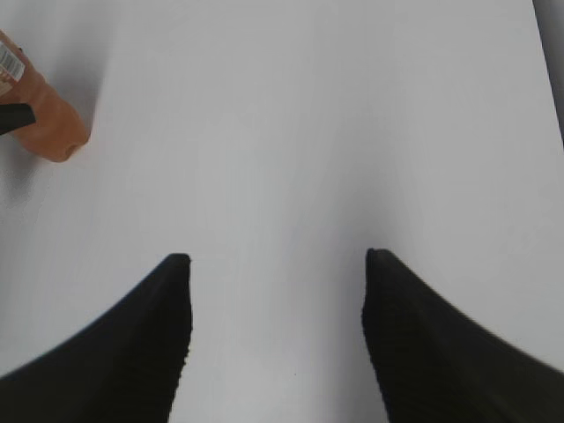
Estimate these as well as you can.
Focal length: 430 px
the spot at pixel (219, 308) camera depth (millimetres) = 391
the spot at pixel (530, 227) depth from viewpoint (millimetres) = 407
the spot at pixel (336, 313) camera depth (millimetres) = 387
